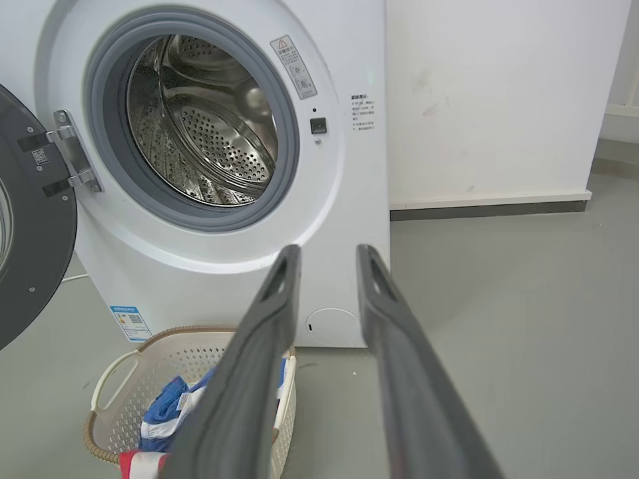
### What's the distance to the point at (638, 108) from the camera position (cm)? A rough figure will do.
120

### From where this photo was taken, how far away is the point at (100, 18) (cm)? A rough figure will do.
43

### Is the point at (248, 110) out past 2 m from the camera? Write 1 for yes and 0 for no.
0

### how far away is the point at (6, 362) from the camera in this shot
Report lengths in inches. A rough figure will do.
32

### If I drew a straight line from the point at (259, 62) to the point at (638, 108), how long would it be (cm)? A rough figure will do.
155

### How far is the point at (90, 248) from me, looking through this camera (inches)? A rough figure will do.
25

